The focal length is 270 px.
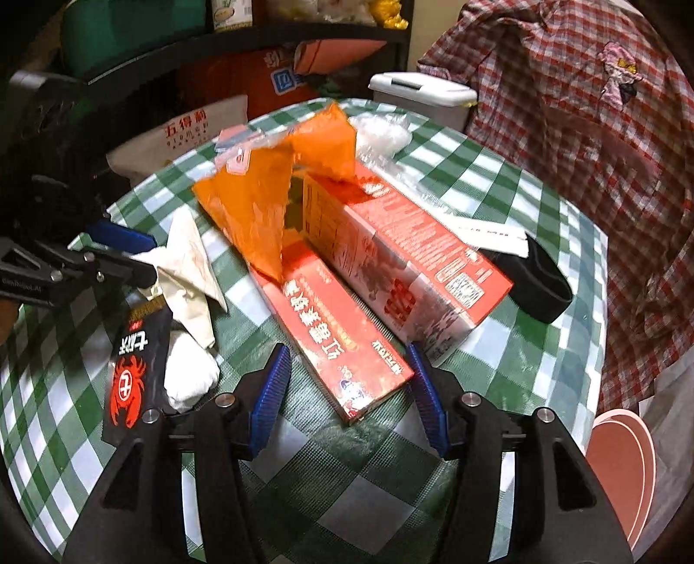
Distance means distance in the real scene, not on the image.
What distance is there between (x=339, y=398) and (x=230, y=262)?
0.378ft

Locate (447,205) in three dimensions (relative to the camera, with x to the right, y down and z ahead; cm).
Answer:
(8.5, -6.7, 20.9)

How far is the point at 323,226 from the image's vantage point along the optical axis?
0.472 feet

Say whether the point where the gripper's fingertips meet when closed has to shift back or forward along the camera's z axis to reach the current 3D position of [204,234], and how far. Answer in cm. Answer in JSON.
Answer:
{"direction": "forward", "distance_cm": 4.9}

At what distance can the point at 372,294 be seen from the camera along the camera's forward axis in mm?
132

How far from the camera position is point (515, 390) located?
0.119m

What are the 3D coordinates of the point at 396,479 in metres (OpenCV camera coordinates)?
(0.022, 0.089, 0.096)

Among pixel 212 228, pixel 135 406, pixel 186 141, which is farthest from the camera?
pixel 186 141

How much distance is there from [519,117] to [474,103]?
121mm

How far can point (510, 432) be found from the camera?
0.204 ft

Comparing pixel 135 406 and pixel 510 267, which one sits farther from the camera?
pixel 510 267

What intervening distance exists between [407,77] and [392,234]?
564 mm

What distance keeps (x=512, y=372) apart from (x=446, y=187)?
0.173 metres

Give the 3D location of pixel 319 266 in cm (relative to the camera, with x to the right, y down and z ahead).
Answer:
(-1.4, -0.9, 13.2)

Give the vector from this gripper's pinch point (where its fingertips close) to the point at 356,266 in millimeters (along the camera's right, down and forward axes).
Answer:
(4, -46, 5)

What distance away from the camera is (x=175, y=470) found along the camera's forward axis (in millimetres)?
52

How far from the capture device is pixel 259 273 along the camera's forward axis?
5.13 inches

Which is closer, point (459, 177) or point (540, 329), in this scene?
point (540, 329)

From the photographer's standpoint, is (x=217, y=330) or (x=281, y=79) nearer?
(x=217, y=330)

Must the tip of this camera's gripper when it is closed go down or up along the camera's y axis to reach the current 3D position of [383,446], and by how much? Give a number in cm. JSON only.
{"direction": "down", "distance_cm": 3.8}

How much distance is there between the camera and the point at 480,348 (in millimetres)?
135

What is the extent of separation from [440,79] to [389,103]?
18.4 cm

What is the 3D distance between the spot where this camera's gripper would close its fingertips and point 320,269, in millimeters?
46

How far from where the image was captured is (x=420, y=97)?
40.3 cm

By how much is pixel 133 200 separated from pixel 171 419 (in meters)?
0.263

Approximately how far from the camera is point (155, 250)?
138 mm

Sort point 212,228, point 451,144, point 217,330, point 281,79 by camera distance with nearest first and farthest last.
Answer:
point 217,330
point 212,228
point 451,144
point 281,79
